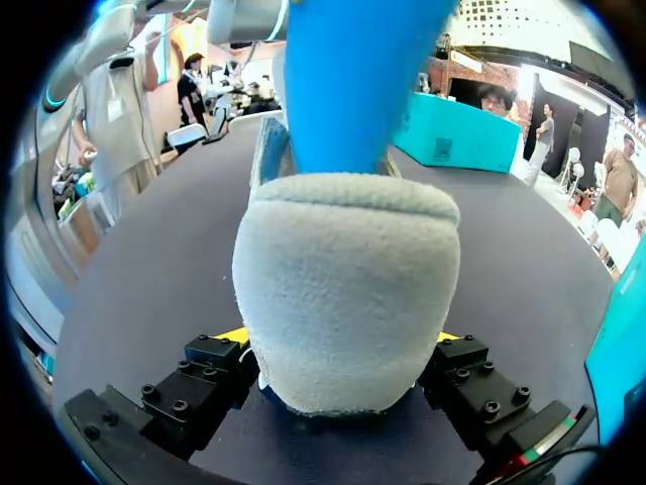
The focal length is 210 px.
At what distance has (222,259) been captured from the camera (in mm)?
184

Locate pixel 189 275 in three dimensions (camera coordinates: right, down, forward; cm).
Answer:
(-14.2, 2.6, 16.8)

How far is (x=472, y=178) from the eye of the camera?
0.340 m

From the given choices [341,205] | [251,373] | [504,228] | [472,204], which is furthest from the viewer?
[472,204]

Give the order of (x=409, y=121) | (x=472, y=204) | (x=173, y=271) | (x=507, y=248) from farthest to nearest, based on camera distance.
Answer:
1. (x=409, y=121)
2. (x=472, y=204)
3. (x=507, y=248)
4. (x=173, y=271)

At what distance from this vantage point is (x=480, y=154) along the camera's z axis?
353mm

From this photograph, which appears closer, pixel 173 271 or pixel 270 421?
pixel 270 421

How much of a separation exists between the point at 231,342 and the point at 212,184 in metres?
0.333

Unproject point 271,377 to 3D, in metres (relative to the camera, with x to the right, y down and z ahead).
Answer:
(-0.026, 0.051, 0.070)

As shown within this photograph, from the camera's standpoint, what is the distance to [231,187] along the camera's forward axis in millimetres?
300

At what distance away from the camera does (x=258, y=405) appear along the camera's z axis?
0.095 metres

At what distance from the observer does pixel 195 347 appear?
6.6 centimetres

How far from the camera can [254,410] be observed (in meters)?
0.092

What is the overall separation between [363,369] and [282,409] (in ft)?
0.250

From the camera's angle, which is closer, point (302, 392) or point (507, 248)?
point (302, 392)

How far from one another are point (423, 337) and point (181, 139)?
2137 mm

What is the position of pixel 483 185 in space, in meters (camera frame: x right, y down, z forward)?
(0.278, -0.119, 0.320)

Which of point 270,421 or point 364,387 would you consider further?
point 270,421

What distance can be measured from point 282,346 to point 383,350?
0.104 feet

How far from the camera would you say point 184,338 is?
12.1cm

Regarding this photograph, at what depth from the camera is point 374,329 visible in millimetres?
57

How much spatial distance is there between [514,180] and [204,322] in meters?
0.635

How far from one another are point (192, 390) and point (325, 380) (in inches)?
1.86
